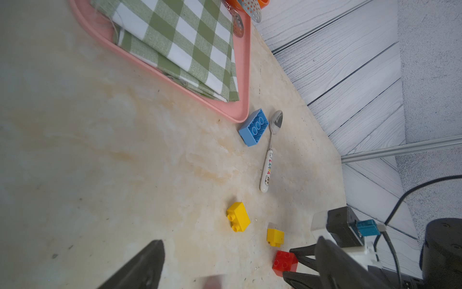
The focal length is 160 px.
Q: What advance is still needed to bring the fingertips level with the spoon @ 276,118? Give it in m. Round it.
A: 0.29 m
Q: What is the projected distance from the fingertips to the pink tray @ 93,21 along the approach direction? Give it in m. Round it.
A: 0.12 m
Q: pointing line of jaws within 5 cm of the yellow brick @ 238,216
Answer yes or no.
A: No
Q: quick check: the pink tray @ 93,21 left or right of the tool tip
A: Left
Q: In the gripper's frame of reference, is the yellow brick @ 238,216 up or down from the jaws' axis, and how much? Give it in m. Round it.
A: Down: 0.08 m
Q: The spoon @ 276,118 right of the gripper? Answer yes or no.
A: Yes
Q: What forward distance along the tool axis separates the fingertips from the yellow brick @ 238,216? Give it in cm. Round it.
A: 10 cm
